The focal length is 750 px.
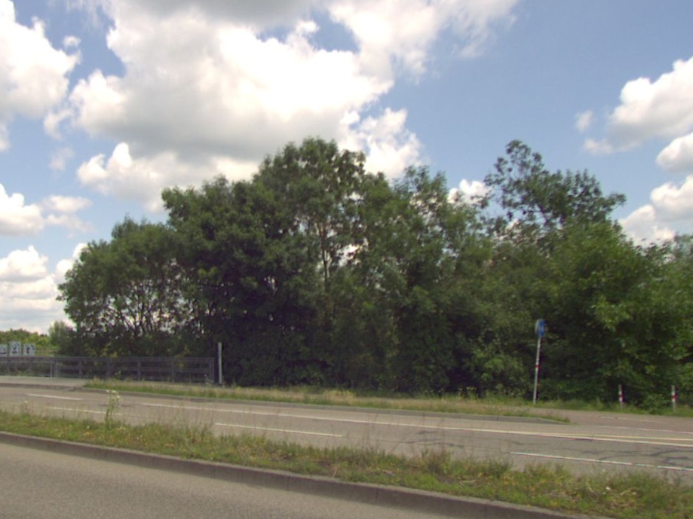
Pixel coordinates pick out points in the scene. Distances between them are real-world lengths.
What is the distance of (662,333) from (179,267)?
809 inches

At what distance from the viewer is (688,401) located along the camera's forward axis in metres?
29.2

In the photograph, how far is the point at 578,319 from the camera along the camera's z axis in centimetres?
2819

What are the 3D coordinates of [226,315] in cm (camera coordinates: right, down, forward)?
(-503, 230, 3139)

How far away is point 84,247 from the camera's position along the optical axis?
36209 mm

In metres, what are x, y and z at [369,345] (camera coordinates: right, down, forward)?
(0.82, 3.12, 28.65)

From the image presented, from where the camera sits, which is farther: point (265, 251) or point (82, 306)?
point (82, 306)

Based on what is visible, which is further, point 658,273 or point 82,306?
point 82,306

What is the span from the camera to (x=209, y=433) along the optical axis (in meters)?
9.23

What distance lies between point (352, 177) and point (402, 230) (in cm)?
549

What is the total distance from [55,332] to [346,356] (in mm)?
18092

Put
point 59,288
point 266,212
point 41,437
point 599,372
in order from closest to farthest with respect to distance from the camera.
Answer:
1. point 41,437
2. point 599,372
3. point 266,212
4. point 59,288

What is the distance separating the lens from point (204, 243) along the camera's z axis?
2876 cm

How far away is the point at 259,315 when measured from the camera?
28.9 metres

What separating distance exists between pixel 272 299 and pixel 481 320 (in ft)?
25.0

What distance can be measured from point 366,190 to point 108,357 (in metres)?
15.5

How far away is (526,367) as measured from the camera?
2755 cm

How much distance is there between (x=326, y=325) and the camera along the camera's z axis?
31151 mm

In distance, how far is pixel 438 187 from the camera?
89.7ft

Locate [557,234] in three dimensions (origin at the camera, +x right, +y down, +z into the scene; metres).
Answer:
(9.41, -1.02, 37.10)

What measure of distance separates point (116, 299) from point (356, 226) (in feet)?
45.2

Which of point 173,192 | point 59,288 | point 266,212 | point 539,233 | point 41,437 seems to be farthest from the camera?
point 539,233

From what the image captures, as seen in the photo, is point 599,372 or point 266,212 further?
point 266,212
